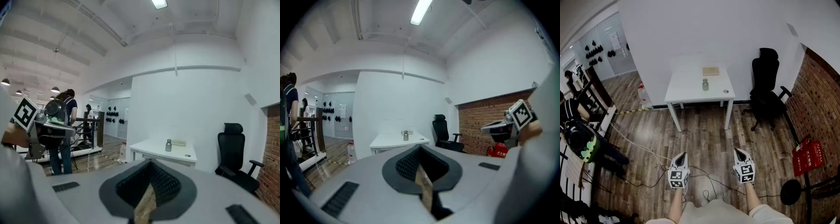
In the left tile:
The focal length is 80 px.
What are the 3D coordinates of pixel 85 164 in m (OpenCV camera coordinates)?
(-1.360, 1.219, 1.574)

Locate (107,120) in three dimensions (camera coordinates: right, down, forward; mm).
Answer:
(-2209, 532, 5324)

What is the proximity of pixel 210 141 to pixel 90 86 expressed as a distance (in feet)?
13.918

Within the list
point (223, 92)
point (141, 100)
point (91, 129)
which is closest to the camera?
point (223, 92)

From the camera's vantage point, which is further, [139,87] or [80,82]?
[80,82]

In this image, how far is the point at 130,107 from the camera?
1.901 m

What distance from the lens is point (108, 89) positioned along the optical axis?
548.8 cm

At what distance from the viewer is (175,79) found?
4.683ft

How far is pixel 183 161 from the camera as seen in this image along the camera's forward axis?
649 mm

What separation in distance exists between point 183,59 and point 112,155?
3.132 metres

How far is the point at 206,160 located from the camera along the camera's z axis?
901 mm

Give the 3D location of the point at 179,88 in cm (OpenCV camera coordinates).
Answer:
(71.7, -45.4, 136.0)

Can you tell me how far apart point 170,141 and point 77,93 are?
18.010 ft

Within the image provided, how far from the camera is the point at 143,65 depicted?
1.840 m

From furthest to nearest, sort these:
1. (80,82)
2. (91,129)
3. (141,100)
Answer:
(80,82) > (91,129) > (141,100)

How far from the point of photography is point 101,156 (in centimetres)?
215.4

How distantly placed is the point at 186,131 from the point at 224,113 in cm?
71.1

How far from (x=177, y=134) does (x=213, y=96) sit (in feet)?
3.005

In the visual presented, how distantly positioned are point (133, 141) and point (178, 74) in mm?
1692

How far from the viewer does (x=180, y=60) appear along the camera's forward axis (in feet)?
4.506

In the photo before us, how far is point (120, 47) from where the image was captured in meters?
2.622
